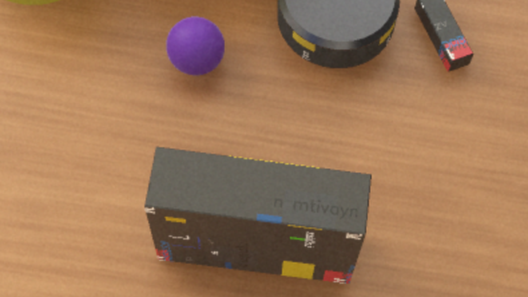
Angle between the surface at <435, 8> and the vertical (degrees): 89 degrees
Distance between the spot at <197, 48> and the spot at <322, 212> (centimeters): 16.9 cm
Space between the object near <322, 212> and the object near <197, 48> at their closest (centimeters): 9.1 cm
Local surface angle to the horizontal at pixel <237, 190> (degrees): 0 degrees
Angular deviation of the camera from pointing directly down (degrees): 24 degrees
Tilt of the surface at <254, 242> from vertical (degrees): 0 degrees
